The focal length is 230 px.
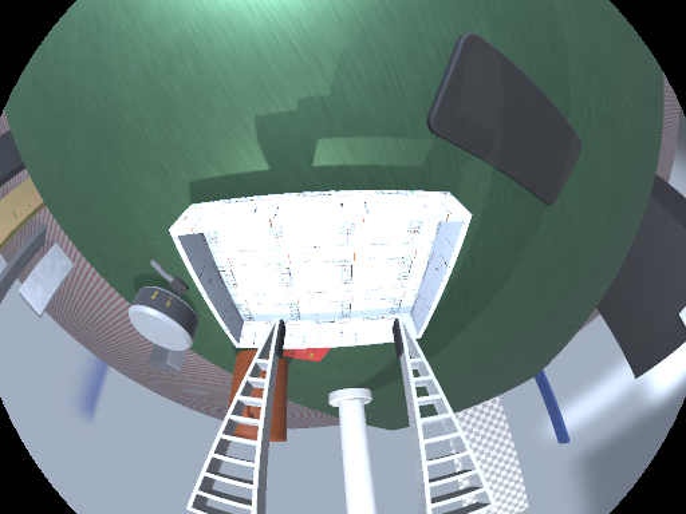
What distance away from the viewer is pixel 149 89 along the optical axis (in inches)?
3.18

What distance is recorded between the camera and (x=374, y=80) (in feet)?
0.336

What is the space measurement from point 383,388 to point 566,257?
41.2cm

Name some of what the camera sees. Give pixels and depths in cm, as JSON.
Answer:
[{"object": "phone", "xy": [504, 118], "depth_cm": 10.7}, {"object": "tray", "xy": [323, 263], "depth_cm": 18.2}, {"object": "can", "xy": [164, 317], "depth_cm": 17.1}, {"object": "mug", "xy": [279, 399], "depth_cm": 24.2}, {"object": "key", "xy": [172, 280], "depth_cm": 18.1}]

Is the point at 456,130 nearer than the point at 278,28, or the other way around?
the point at 278,28

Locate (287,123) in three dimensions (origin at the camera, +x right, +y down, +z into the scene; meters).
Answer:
(-0.032, -0.077, 0.115)

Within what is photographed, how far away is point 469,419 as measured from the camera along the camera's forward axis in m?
1.005

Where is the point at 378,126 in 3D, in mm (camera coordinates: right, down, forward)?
(21, -78, 121)

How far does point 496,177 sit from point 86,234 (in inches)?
15.60

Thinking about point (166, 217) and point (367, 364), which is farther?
point (367, 364)

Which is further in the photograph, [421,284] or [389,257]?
[421,284]

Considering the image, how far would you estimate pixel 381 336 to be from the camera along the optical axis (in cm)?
21.5

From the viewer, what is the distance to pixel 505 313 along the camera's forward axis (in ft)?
0.920

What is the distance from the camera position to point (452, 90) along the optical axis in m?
0.098

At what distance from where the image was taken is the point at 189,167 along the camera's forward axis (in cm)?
12.3

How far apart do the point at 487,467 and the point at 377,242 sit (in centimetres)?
155.6

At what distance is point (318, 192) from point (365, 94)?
0.225 ft

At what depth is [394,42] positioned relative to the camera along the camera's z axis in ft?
0.283
